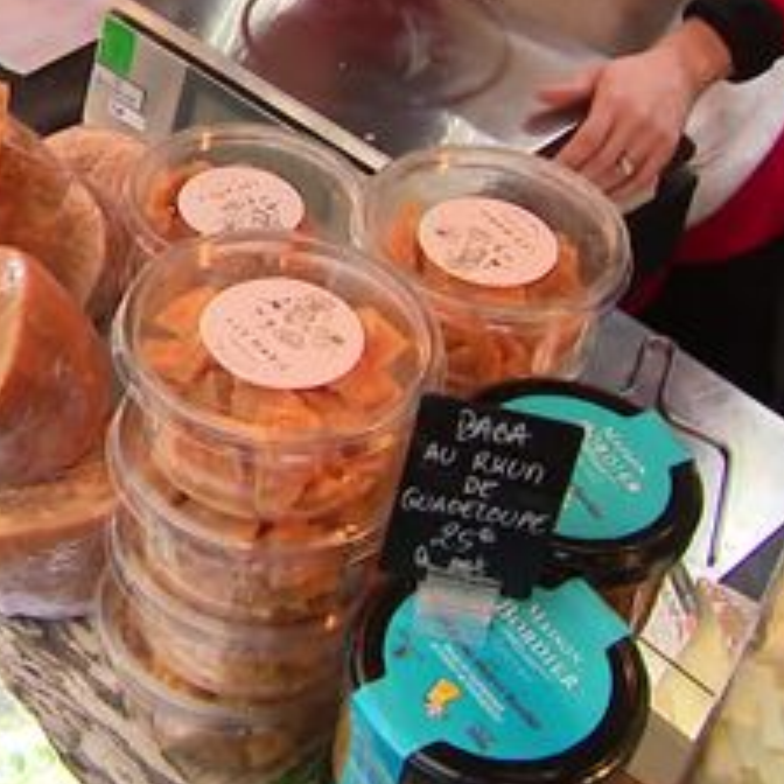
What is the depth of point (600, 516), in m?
0.790
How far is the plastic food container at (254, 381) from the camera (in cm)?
79.4
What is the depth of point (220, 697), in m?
0.862
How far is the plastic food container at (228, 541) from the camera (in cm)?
80.7
